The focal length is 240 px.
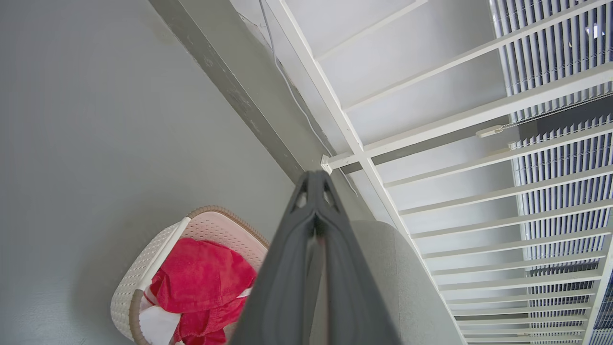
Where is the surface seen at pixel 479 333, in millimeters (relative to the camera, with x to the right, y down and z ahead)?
(1121, 1094, 1455)

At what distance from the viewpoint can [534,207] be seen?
0.925m

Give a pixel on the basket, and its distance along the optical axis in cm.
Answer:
[143,268], 32.0 cm

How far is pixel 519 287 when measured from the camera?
1.194 meters

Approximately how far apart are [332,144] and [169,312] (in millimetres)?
942

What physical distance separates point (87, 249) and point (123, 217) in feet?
0.232

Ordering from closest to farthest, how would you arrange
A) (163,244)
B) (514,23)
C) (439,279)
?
(163,244) < (514,23) < (439,279)

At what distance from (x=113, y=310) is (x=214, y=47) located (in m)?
0.617

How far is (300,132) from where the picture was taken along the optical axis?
917 mm

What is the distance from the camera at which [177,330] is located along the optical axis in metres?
0.371

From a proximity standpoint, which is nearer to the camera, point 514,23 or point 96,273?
point 96,273

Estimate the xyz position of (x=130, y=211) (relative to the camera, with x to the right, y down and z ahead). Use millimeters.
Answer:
(-324, 86, 427)

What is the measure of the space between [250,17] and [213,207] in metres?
0.740

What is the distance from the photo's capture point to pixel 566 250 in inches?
39.77

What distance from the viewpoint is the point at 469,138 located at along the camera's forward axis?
967 millimetres

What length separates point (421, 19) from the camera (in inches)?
31.88

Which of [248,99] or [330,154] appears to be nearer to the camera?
[248,99]

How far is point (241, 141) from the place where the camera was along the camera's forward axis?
729mm
